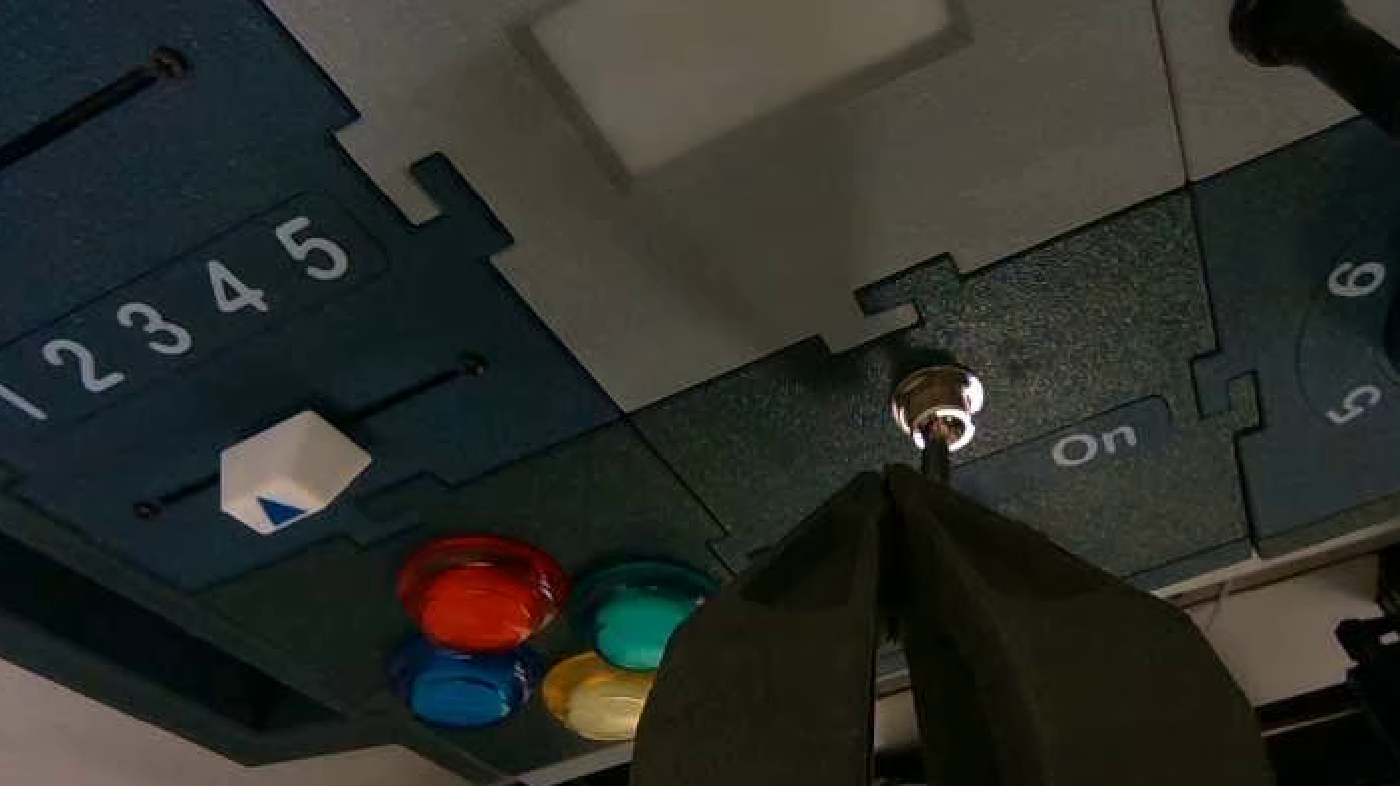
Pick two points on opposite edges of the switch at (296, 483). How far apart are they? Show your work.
Actual size ≈ 1.5 cm
Opposite edges: (269, 429), (312, 514)
Size in pixels = √((312 − 269)² + (514 − 429)²) = 95 px
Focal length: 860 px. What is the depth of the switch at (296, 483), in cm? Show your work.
Distance = focal length × actual size ÷ size in pixels = 860 × 1.5 ÷ 95 = 13.6 cm
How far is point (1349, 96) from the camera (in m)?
0.097
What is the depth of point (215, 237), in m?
0.120
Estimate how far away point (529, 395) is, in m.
0.144
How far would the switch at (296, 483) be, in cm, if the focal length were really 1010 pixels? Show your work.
Distance = focal length × actual size ÷ size in pixels = 1010 × 1.5 ÷ 95 = 15.9 cm
